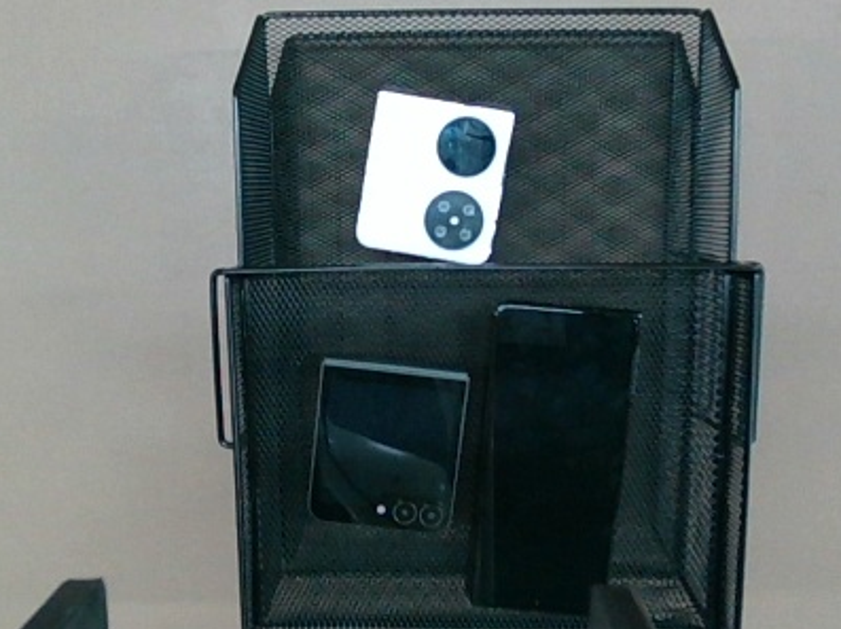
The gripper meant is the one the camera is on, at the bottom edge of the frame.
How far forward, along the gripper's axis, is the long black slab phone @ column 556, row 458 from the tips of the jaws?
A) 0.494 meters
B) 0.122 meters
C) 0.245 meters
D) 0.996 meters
C) 0.245 meters

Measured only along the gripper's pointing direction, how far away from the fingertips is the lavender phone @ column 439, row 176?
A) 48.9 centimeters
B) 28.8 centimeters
B) 28.8 centimeters

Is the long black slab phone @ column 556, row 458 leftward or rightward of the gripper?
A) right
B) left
A) right

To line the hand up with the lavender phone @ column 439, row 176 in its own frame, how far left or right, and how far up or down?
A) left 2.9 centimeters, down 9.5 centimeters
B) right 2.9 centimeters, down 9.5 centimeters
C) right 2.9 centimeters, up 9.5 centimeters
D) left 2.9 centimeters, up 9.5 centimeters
C) right 2.9 centimeters, up 9.5 centimeters

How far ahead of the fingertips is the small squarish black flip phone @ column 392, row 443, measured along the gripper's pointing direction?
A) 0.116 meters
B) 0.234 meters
B) 0.234 meters

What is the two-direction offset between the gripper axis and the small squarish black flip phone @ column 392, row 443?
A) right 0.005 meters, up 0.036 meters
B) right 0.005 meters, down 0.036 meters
B) right 0.005 meters, down 0.036 meters

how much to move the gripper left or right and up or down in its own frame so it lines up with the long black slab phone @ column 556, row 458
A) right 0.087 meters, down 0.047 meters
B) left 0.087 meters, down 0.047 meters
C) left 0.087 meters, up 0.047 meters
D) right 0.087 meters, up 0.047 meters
A) right 0.087 meters, down 0.047 meters

